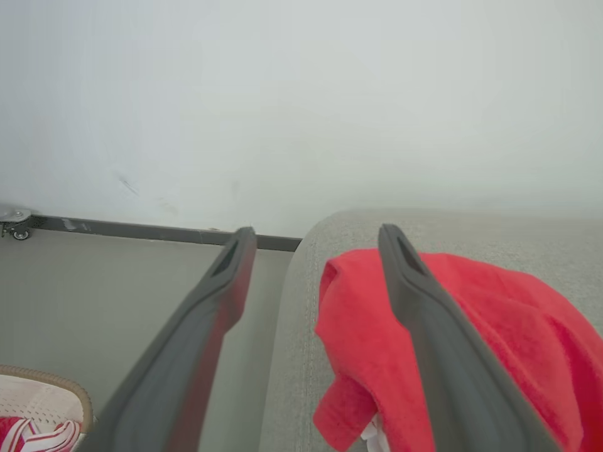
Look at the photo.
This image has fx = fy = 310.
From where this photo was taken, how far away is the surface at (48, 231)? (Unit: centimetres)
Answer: 84.4
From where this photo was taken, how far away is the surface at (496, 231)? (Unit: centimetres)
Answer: 38.0
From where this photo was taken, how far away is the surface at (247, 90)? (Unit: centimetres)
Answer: 58.6
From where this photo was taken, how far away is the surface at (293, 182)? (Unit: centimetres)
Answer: 69.3
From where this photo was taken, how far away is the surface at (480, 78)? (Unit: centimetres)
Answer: 53.0
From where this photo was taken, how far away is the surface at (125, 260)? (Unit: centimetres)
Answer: 78.6
